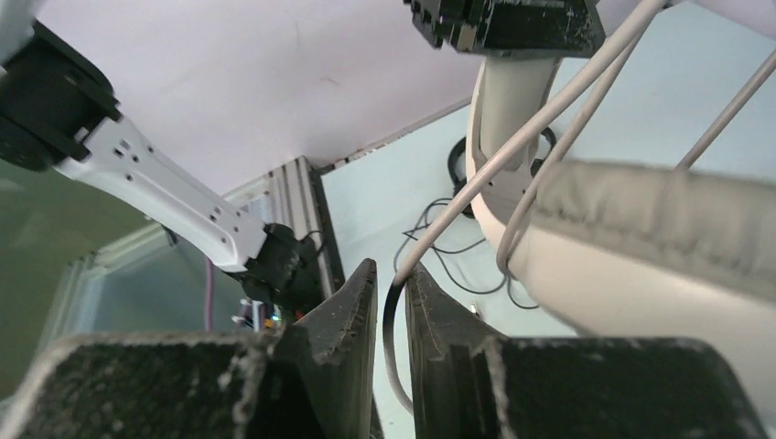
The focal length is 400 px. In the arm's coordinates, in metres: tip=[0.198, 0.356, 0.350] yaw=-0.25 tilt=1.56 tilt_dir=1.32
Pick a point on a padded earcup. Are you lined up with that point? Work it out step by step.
Padded earcup: pixel (659, 220)
Where the gripper would land if it went straight down: (504, 433)
Gap right in the picture ≈ 0.077 m
Gap up in the picture ≈ -0.026 m (measured parallel to the ground, though from here the point appears above the landing spot)
Picture right, in the arm's axes = (cos(yaw), sin(yaw)) = (cos(-0.25), sin(-0.25)) = (0.969, -0.247)
Picture up, in the arm's axes = (-sin(yaw), cos(yaw)) = (0.247, 0.969)
Move = gap right × picture right + gap up × picture up = 0.077 × (0.969, -0.247) + (-0.026) × (0.247, 0.969) = (0.068, -0.044) m
Target = tip + move = (0.198, 0.356) + (0.068, -0.044) = (0.266, 0.312) m
Length of the move = √(0.068² + (-0.044)²) = 0.081 m
Lined up (within 0.02 m)? 0.081 ≥ 0.02, so no
